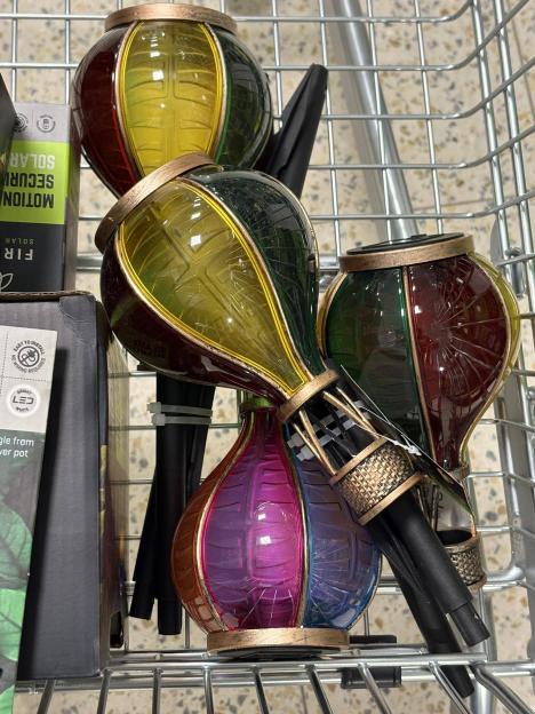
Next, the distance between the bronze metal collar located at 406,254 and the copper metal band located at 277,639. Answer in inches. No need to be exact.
Roughly 10 inches.
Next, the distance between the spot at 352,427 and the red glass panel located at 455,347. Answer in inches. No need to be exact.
Roughly 4 inches.
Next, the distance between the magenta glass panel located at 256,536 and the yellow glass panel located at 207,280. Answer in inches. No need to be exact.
Roughly 6 inches.
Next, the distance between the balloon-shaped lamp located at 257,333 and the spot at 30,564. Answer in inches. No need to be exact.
Roughly 7 inches.
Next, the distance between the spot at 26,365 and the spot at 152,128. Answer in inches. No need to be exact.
Roughly 8 inches.
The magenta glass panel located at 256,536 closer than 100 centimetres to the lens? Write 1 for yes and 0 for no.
1
